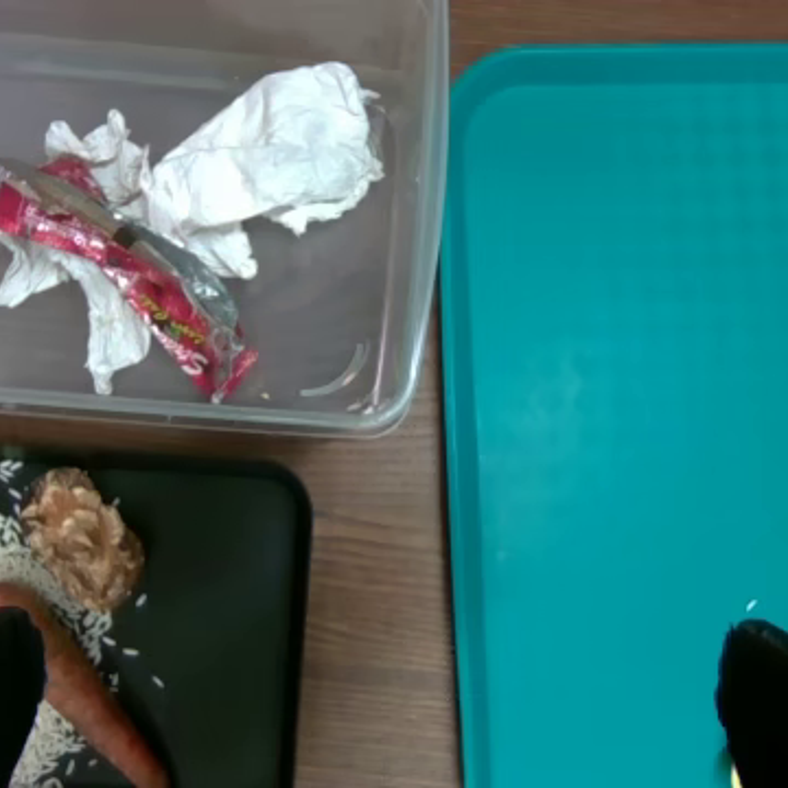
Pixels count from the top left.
Give the two-axis move, ignoring depth, that centers the gripper on the orange-brown stick.
left: 13.5 centimetres, down: 18.4 centimetres
to reach the black tray located at [217, 515] do the jaws go right?
nope
